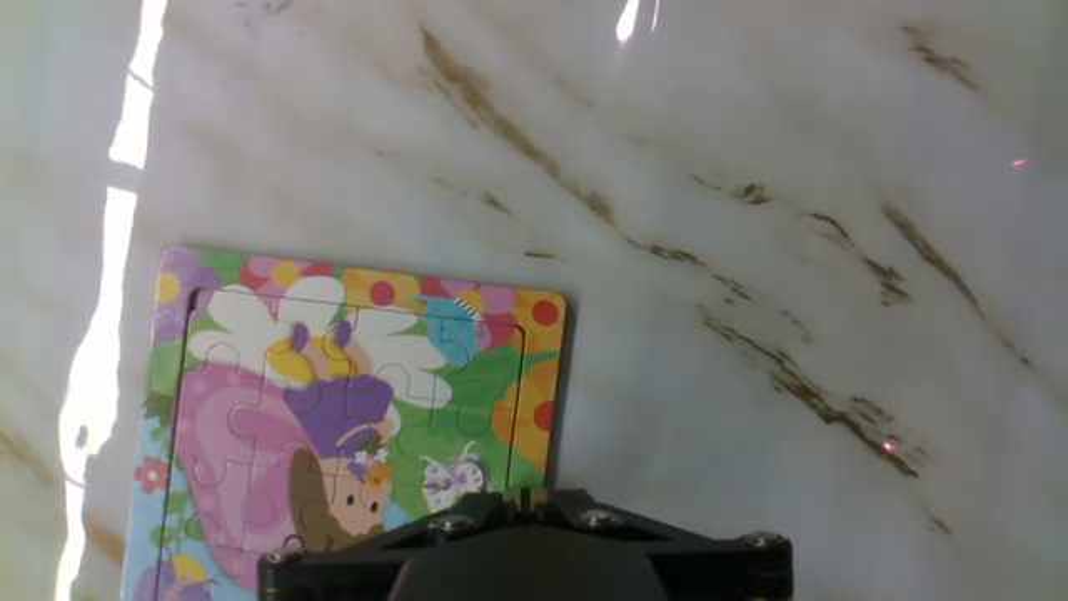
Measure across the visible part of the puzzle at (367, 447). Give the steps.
Actual span: about 14.7 cm
Edge pixels: (143, 422), (544, 468)
Span in the image = sqrt((544 - 143)^2 + (468 - 422)^2) = 404 px
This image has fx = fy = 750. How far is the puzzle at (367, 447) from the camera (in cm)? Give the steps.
Distance = focal length * actual span / span in the image = 750 * 14.7 / 404 = 27.3 cm
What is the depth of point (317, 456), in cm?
26.9
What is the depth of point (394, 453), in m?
0.266
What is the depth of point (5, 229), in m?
0.283
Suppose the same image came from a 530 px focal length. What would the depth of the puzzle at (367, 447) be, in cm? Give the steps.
Distance = focal length * actual span / span in the image = 530 * 14.7 / 404 = 19.3 cm
